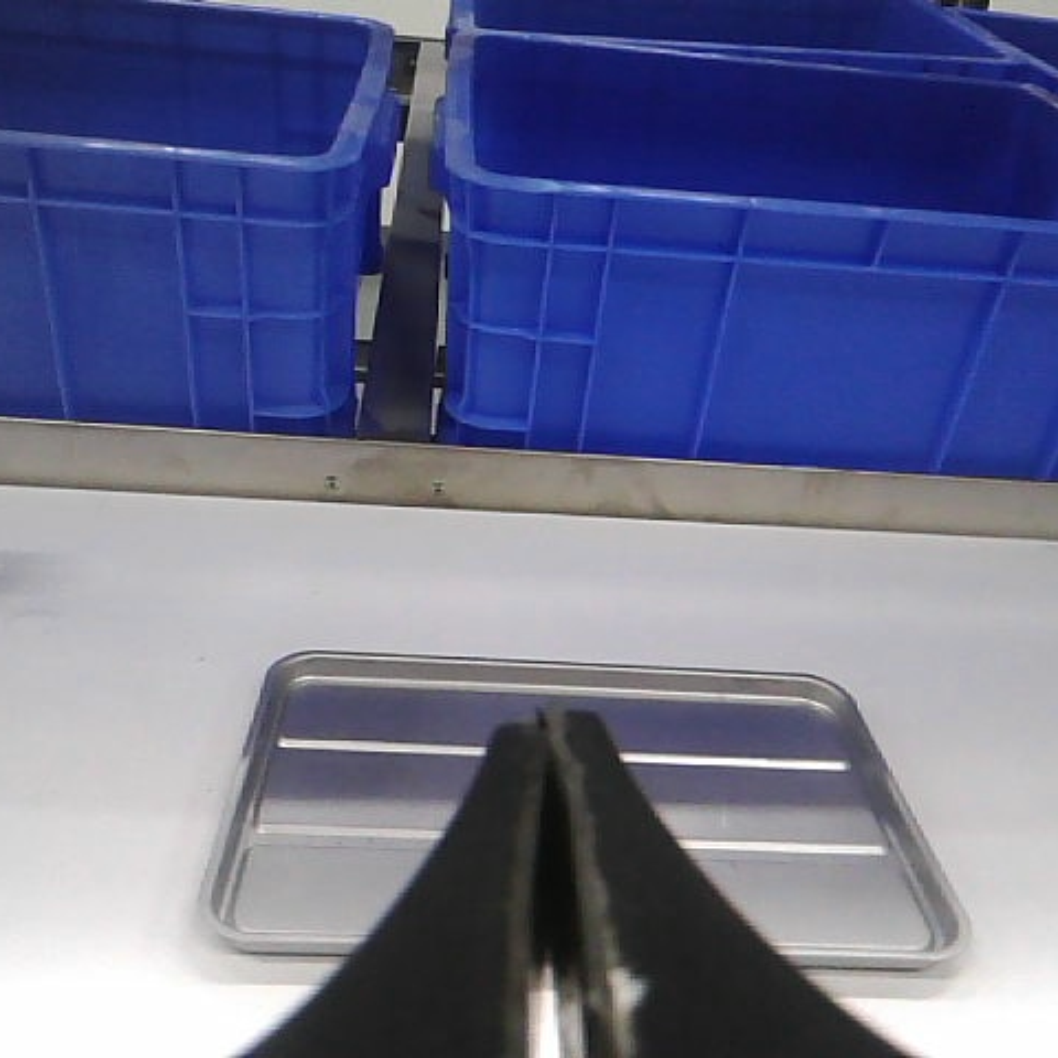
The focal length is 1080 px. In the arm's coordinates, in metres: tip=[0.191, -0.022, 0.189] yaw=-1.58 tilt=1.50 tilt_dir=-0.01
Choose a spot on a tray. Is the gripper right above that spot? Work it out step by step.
Tray: pixel (763, 770)
Going straight down, the gripper lands: below the picture
Error right in the picture ≈ 0.091 m
Error up in the picture ≈ 0.239 m
Picture right, in the arm's axes = (cos(yaw), sin(yaw)) = (cos(-1.58), sin(-1.58)) = (-0.009, -1.000)
Picture up, in the arm's axes = (-sin(yaw), cos(yaw)) = (1.000, -0.009)
Move = error right × picture right + error up × picture up = 0.091 × (-0.009, -1.000) + 0.239 × (1.000, -0.009) = (0.238, -0.093) m
Target = tip + move = (0.191, -0.022) + (0.238, -0.093) = (0.429, -0.115) m
Length of the move = √(0.238² + (-0.093)²) = 0.256 m
Lined up (within 0.02 m)? 0.256 ≥ 0.02, so no
